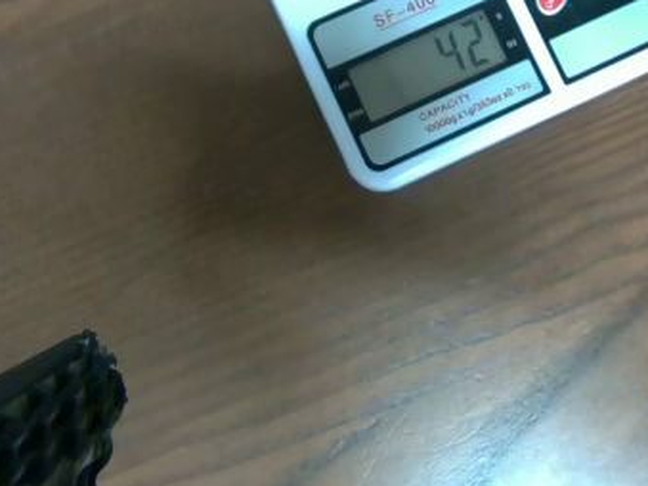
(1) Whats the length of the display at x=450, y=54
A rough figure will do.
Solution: 0.05m
